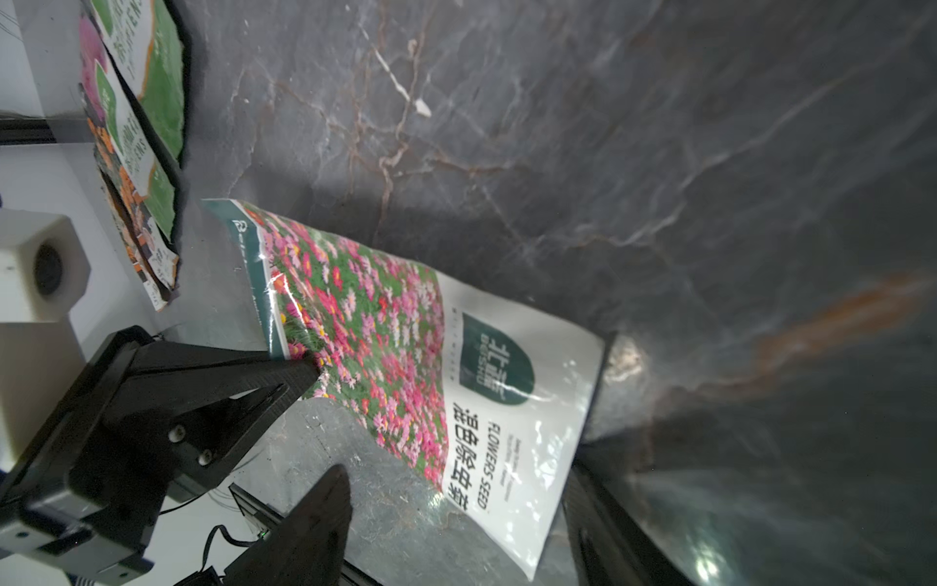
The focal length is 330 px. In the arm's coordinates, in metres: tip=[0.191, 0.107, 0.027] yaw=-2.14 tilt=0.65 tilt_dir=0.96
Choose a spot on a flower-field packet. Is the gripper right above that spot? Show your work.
Flower-field packet: pixel (463, 375)
Where the gripper would land: (496, 433)
Gap right in the picture: about -0.014 m
Gap up in the picture: about 0.016 m
Picture right, in the arm's axes = (cos(yaw), sin(yaw)) = (cos(-2.14), sin(-2.14)) = (-0.539, -0.842)
Picture up, in the arm's axes = (-sin(yaw), cos(yaw)) = (0.842, -0.539)
Move = gap right * picture right + gap up * picture up = -0.014 * (-0.539, -0.842) + 0.016 * (0.842, -0.539) = (0.021, 0.003) m
Target = tip + move = (0.191, 0.107) + (0.021, 0.003) = (0.212, 0.110) m
Distance to move = sqrt(0.021^2 + 0.003^2) = 0.021 m
Lined up (within 0.02 m)? 0.021 >= 0.02, so no
